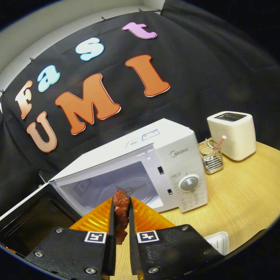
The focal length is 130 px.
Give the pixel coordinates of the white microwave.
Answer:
(142, 167)

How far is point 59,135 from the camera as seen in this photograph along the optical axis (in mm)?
670

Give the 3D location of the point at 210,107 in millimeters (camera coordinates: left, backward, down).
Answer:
(-423, -623, -212)

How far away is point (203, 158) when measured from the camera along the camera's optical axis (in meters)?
0.42

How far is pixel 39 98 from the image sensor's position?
1.976 ft

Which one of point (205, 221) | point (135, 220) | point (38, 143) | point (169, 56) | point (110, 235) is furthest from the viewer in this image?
point (38, 143)

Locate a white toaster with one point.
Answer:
(232,134)

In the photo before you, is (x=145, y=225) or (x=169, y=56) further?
(x=169, y=56)

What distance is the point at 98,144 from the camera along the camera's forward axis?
2.251 ft

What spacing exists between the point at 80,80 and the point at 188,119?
26.04 inches

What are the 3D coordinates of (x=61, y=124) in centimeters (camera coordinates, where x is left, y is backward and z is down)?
(48.0, -65.0, -11.6)

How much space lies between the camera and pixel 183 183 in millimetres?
230

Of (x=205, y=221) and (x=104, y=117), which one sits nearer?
(x=205, y=221)

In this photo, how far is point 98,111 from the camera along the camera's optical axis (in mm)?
633

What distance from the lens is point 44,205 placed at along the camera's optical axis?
21.2 centimetres

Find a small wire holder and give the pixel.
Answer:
[212,157]

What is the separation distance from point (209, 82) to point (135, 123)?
21.37 inches

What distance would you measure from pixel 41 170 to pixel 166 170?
3.331ft

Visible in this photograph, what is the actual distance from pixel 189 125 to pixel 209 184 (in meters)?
0.41

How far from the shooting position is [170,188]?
10.63 inches
